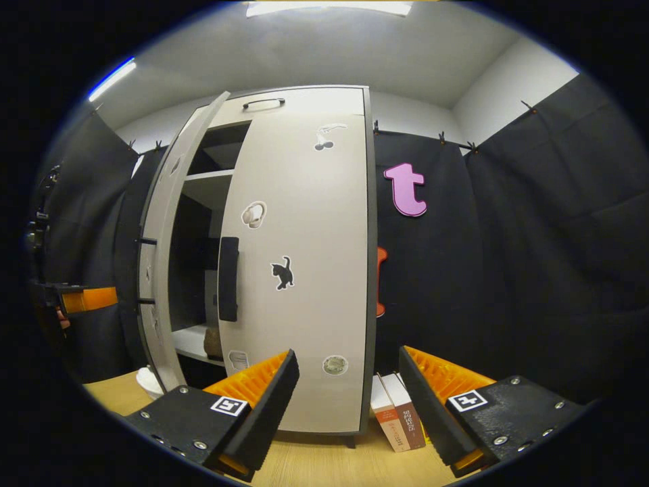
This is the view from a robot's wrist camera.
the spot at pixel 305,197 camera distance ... 359 mm.
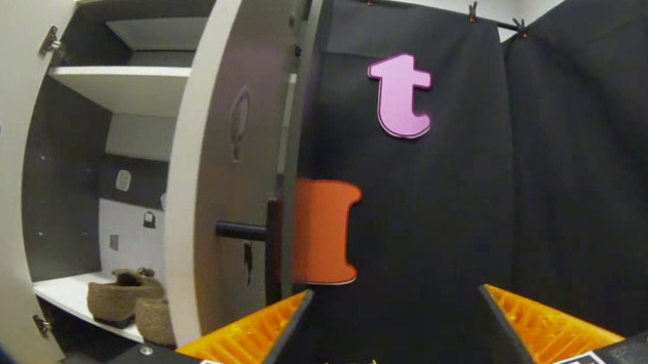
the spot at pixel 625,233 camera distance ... 455 mm.
